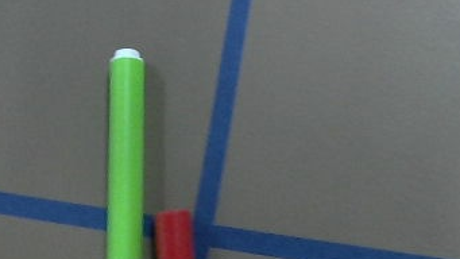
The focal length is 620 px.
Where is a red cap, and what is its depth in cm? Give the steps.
Location: (173, 227)
Opposite edges: (157, 248), (193, 245)
Size in the image = √((193 − 157)² + (248 − 245)²) = 36 px
Actual size ≈ 1.6 cm
Distance from the camera = focal length × actual size / size in the image = 620 × 1.6 / 36 = 27.6 cm
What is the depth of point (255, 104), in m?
0.297
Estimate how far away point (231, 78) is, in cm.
30.1
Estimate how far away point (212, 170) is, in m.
0.289
